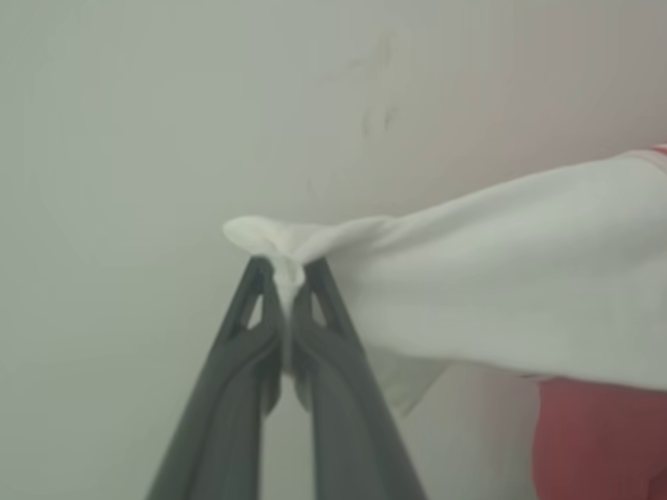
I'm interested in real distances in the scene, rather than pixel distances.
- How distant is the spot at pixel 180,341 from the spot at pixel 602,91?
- 0.265 m
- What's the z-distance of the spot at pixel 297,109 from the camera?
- 0.241 m
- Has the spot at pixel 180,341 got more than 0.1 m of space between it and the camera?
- yes
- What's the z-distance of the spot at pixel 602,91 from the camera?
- 0.259 m
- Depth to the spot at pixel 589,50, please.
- 0.249 m
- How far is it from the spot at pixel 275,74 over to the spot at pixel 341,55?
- 0.033 m
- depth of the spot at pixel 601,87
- 0.258 m
